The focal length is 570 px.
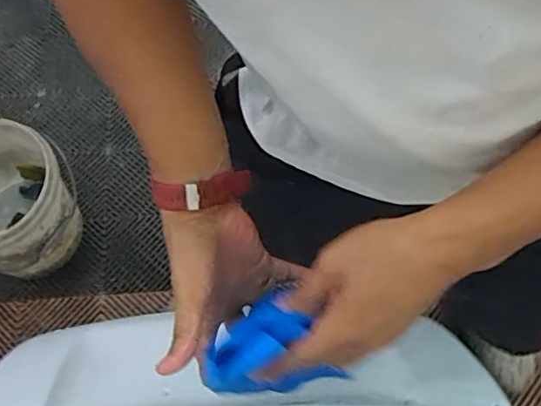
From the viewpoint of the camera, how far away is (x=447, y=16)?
28.5 centimetres

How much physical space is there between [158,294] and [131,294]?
0.07m

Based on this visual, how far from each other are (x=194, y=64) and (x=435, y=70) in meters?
0.19

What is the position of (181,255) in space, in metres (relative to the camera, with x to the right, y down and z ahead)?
(-0.071, 0.042, 0.446)

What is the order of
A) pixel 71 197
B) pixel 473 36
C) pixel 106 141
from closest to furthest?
pixel 473 36 → pixel 71 197 → pixel 106 141

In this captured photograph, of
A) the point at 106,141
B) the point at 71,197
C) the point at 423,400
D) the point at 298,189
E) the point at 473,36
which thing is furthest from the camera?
the point at 106,141

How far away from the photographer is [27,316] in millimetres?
1347

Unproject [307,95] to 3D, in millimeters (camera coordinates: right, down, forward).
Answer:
(24, -72, 382)

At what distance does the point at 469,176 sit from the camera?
0.41m

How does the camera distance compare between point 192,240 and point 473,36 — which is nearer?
point 473,36

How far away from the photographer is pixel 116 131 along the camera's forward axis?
1559 millimetres

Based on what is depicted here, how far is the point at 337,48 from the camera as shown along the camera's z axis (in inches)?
12.99

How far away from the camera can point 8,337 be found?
4.346ft

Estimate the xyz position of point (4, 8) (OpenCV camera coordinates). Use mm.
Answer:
(-845, -620, 1762)

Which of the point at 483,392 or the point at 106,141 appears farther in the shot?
the point at 106,141

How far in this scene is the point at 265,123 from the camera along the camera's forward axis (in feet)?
1.86

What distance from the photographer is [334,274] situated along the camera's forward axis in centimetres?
40.1

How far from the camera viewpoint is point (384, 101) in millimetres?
359

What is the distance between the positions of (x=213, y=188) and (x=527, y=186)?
0.22m

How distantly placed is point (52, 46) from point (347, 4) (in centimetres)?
159.1

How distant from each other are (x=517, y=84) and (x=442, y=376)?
0.74m

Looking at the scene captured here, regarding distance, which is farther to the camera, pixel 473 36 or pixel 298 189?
pixel 298 189

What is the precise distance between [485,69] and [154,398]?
819 millimetres
